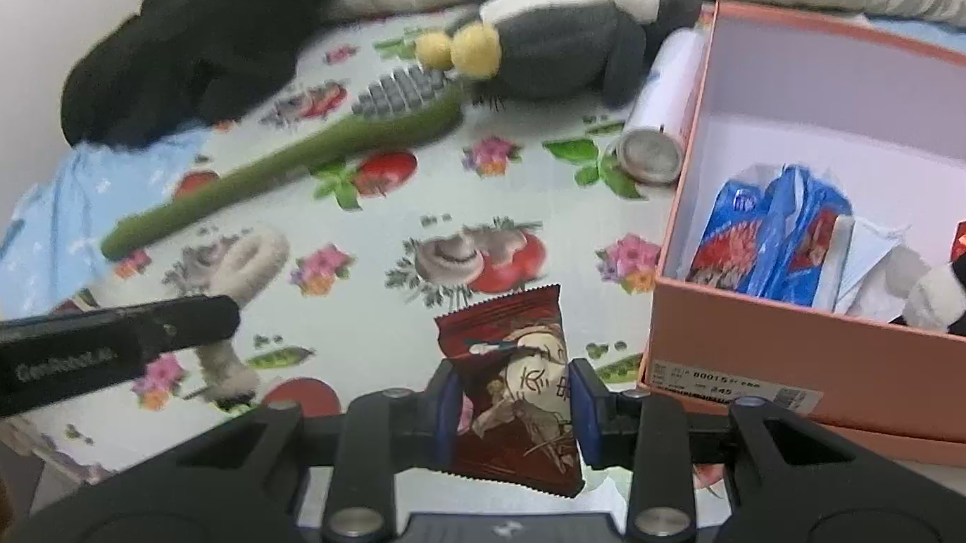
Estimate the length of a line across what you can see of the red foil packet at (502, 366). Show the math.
Physical size: about 5.7 cm
Edge pixels: (494, 298), (517, 482)
Apparent size = sqrt((517 - 494)^2 + (482 - 298)^2) = 185 px
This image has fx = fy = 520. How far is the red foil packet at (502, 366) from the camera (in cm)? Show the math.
Depth = focal length * physical size / apparent size = 520 * 5.7 / 185 = 16.0 cm
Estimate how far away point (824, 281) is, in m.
0.289
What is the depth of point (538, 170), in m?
0.460
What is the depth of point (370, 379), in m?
0.337
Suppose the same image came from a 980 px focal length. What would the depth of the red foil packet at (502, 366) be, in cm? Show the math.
Depth = focal length * physical size / apparent size = 980 * 5.7 / 185 = 30.2 cm
